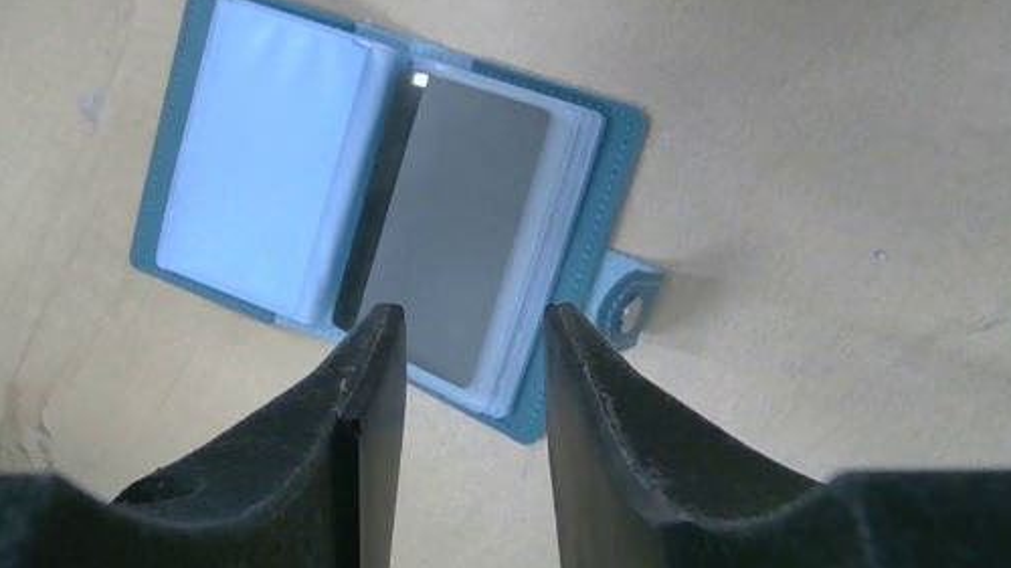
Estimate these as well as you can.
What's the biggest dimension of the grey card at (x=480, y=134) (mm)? about 85 millimetres
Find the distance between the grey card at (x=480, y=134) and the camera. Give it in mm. about 258 millimetres
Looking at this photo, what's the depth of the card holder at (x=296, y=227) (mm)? about 281 millimetres
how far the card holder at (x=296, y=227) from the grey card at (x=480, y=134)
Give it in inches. about 2.7 inches
